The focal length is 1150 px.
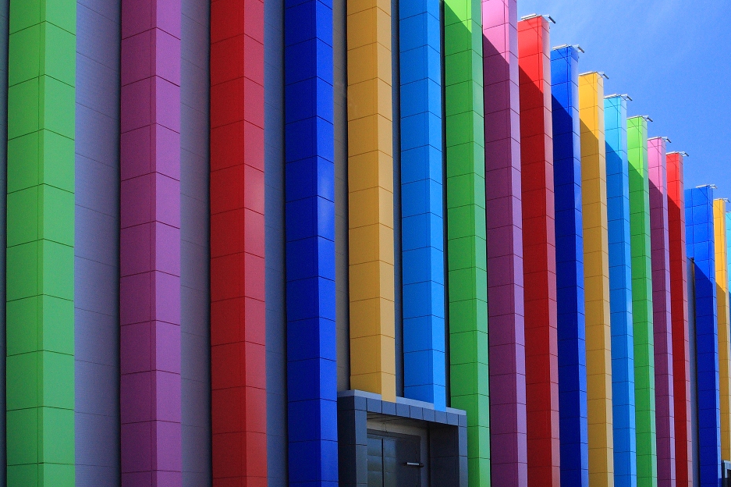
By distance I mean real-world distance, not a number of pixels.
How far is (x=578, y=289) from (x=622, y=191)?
23.7ft

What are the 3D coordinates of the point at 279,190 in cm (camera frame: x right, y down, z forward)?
(-226, -141, 3031)

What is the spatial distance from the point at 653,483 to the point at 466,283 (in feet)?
56.9

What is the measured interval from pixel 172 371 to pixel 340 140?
10754 mm

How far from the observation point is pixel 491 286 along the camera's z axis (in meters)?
39.6

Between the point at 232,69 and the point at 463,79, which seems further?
the point at 463,79

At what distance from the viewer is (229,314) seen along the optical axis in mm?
27196

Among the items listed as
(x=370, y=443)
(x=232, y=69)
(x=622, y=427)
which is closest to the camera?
(x=232, y=69)

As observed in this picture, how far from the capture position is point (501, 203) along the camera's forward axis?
4007 cm

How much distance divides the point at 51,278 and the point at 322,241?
8496 millimetres

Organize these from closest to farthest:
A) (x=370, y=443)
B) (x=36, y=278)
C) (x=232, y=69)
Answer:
(x=36, y=278), (x=232, y=69), (x=370, y=443)

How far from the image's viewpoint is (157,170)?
25.2 meters

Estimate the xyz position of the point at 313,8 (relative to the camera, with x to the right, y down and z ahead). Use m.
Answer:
(-1.39, -6.27, 30.48)

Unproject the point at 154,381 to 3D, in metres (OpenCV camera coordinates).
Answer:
(-4.43, 2.90, 24.46)

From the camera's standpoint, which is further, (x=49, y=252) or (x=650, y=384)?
(x=650, y=384)

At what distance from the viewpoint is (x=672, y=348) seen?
184ft

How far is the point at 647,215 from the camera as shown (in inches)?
2053

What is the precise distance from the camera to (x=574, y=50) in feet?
153

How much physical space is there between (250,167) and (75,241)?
487 cm

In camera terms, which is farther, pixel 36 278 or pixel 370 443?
pixel 370 443

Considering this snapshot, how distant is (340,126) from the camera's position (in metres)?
33.5

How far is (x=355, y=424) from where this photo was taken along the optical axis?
30175 millimetres

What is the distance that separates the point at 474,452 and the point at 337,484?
804cm
